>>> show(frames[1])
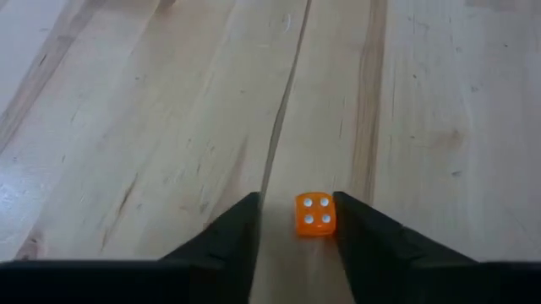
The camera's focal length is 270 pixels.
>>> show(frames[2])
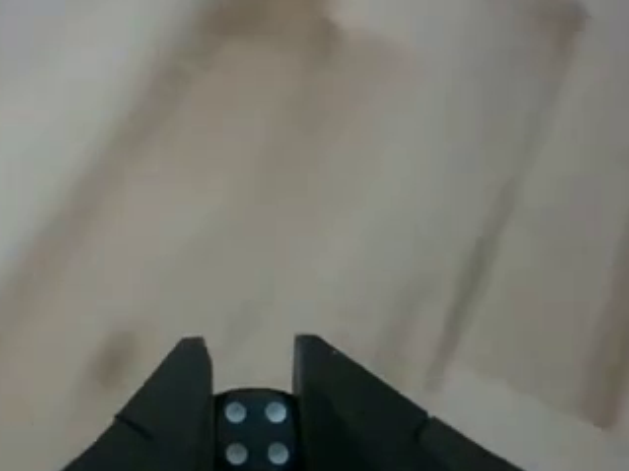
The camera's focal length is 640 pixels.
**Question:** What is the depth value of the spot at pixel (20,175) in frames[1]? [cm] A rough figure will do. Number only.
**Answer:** 11

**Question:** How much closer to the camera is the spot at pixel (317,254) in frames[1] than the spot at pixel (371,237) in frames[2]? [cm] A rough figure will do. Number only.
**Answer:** 10

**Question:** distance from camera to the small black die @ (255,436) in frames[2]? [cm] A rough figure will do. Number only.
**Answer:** 9

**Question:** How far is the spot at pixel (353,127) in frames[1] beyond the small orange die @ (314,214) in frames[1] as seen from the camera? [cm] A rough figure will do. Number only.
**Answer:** 2

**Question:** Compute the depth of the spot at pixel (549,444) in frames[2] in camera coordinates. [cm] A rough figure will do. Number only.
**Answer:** 18

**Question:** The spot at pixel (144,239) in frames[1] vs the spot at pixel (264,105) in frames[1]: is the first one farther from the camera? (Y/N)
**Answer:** N.

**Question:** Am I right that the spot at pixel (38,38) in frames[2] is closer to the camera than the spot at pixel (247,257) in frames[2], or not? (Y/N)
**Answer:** N.

